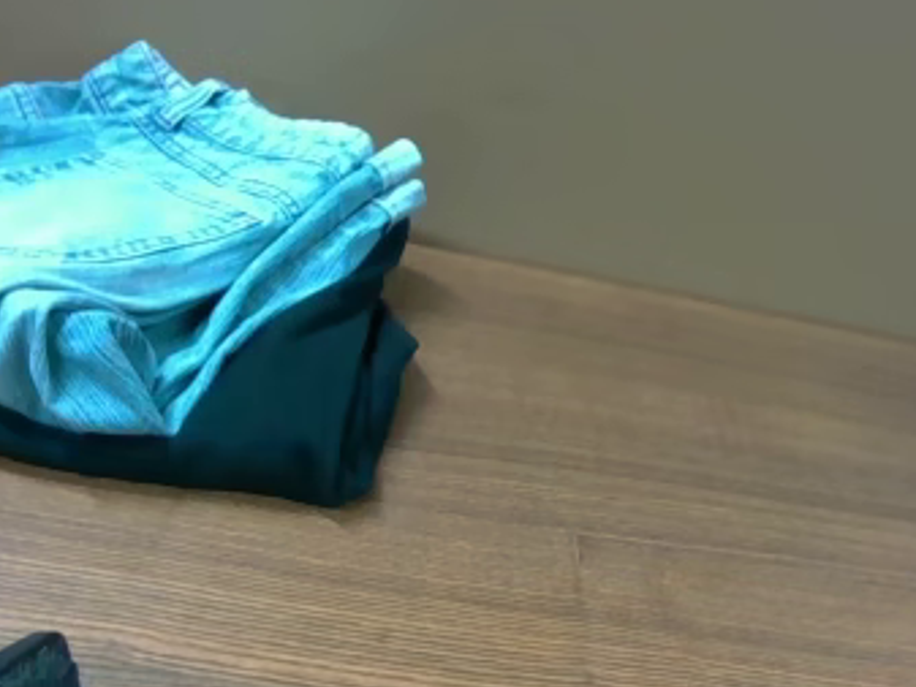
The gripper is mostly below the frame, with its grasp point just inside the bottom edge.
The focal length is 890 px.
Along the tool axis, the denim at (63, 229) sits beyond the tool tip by 30.6cm.
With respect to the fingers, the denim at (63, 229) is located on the left.
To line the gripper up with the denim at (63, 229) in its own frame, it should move 20.1cm to the left and 4.5cm down.
